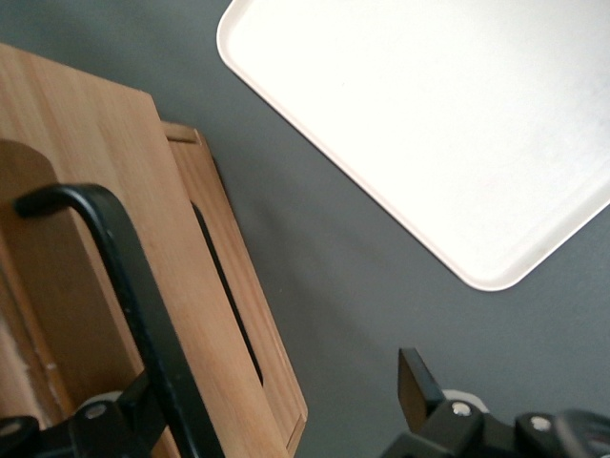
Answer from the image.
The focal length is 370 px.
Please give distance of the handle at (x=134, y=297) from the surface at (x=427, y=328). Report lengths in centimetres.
about 33.0 centimetres

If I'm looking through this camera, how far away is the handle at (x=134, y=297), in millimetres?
about 107 millimetres

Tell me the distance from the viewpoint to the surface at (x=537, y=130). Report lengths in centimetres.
about 32.4 centimetres

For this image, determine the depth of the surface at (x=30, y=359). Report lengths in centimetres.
about 11.4 centimetres

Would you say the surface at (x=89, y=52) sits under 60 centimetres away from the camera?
yep

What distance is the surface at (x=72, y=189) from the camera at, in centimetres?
about 11.1 centimetres

